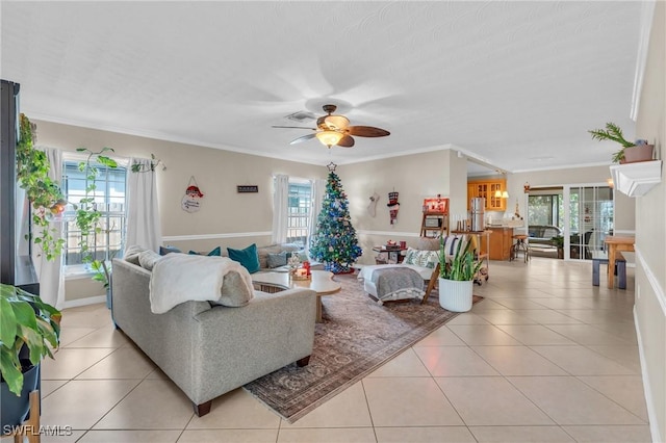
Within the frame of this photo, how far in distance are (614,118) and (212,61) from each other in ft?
16.1

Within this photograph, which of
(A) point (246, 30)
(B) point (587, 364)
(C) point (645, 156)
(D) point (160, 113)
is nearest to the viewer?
(C) point (645, 156)

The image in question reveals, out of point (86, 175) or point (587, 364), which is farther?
point (86, 175)

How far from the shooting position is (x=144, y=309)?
8.54ft

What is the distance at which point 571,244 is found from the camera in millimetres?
8227

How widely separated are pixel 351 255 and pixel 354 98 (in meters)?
3.79

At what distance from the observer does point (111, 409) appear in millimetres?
2068

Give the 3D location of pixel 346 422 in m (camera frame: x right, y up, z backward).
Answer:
(0.08, -1.26, -1.94)

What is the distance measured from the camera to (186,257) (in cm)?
221

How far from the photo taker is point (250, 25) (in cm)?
212

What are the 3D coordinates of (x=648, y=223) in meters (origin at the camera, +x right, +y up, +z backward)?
(2.27, -0.01, -2.22)

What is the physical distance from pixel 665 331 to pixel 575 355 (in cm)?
153

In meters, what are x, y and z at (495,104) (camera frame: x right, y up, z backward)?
(1.90, 1.36, -3.60)

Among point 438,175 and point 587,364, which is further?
point 438,175

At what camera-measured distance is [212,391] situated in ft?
6.63

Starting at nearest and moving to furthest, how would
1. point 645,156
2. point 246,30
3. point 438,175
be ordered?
point 645,156 < point 246,30 < point 438,175

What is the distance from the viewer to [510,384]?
2.36 metres

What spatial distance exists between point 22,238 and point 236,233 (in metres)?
3.16

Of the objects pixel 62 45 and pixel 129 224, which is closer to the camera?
pixel 62 45

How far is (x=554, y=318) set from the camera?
12.4ft

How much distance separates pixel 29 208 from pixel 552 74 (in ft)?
16.0

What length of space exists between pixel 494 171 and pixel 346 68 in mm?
7456

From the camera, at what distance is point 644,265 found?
242 cm
